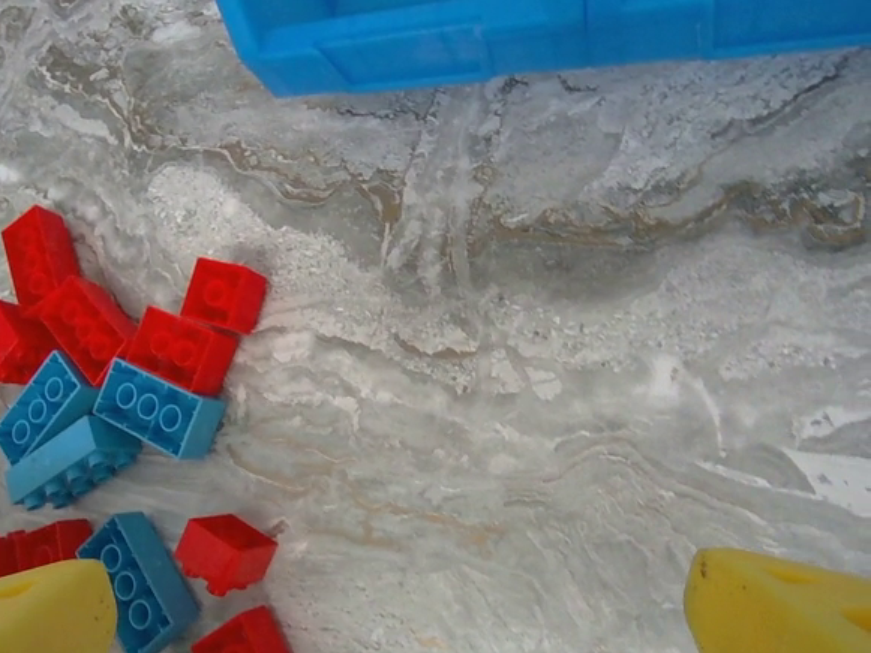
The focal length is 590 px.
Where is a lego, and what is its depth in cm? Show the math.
Location: (156, 602)
Endpoints: (107, 522), (168, 643)
Apparent size = √((168 - 107)² + (643 - 522)²) = 136 px
Real size ≈ 6.7 cm
Depth = focal length · real size / apparent size = 590 · 6.7 / 136 = 29.1 cm
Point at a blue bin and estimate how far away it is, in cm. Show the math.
Location: (303, 45)
Endpoints: (237, 47), (819, 47)
Apparent size = 819 - 237 = 582 px
Real size ≈ 23.2 cm
Depth = focal length · real size / apparent size = 590 · 23.2 / 582 = 23.5 cm
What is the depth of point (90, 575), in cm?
8.8
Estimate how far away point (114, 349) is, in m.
0.311
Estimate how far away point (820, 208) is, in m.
0.221
